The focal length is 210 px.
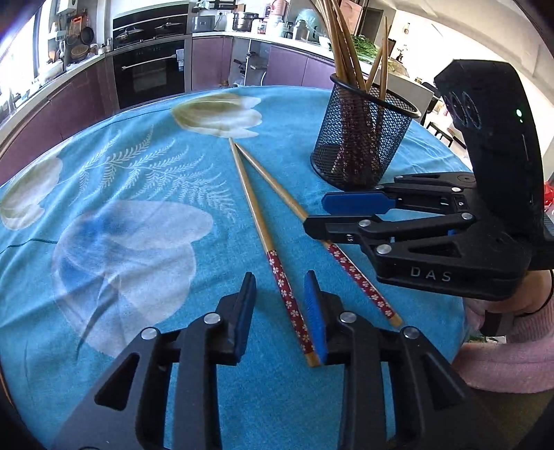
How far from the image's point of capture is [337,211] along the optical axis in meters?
0.17

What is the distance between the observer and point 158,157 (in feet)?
0.60

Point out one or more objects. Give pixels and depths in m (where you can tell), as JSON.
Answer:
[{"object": "mesh holder", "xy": [360, 142]}, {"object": "bench", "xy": [104, 173], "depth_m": 0.155}]

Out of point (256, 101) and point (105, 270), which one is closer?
point (105, 270)

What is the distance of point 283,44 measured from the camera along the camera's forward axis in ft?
2.93

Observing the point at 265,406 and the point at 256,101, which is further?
the point at 256,101

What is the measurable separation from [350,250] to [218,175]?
5.07 inches

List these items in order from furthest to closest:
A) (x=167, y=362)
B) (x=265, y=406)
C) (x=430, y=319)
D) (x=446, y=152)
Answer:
(x=446, y=152) > (x=430, y=319) > (x=265, y=406) > (x=167, y=362)

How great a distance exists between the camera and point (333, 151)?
18.4cm

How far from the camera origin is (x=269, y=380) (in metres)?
0.09

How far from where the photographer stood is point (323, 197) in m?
0.17

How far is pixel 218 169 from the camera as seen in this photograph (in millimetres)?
187

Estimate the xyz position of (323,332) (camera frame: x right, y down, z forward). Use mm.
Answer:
(16, 40, 70)

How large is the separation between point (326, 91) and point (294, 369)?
1.448 feet

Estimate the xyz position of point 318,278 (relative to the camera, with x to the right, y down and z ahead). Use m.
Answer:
(0.026, 0.036, 0.137)

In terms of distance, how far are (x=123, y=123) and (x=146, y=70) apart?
2116 mm

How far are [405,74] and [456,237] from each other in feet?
8.59

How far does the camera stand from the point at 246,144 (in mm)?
218
